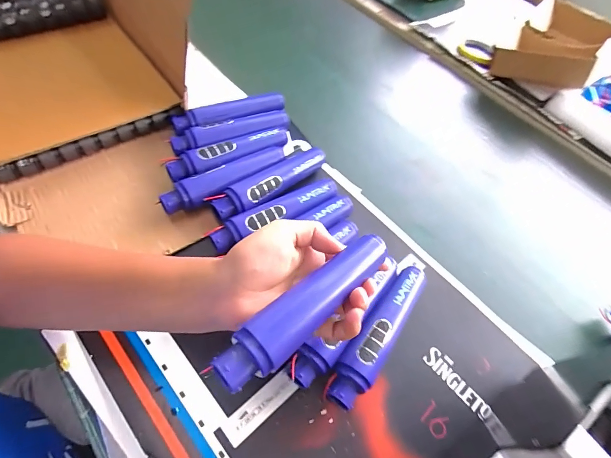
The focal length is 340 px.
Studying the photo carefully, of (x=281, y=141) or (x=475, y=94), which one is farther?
(x=475, y=94)

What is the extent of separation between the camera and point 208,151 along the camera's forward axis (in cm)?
44.7

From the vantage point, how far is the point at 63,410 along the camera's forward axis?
41.2 centimetres

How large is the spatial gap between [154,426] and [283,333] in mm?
172

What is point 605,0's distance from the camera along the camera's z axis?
5.127ft

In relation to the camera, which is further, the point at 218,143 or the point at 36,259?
the point at 218,143

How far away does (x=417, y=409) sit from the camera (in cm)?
35.1

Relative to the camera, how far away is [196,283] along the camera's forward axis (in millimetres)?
268

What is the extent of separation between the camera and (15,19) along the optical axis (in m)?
0.526

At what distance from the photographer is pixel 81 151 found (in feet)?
1.500

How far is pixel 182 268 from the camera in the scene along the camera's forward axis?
27.8 centimetres

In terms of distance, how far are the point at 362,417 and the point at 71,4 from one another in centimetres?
71.7

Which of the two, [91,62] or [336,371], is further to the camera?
[91,62]

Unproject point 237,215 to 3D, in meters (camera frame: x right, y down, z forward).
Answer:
(-0.081, -0.016, 0.407)

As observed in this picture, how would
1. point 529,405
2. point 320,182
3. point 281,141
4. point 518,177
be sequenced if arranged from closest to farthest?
point 529,405
point 320,182
point 281,141
point 518,177

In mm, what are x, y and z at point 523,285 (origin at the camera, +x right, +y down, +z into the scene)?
(295, 78, 467)

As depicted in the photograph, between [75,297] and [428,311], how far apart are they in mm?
358

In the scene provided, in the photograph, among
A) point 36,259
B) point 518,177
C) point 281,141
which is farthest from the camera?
point 518,177

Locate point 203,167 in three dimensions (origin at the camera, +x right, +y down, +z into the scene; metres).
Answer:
(-0.131, -0.079, 0.441)

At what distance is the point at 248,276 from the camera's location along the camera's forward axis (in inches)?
10.44

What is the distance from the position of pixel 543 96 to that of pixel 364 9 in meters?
0.420

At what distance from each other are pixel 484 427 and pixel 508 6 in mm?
998

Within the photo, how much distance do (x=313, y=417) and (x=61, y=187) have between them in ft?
1.342
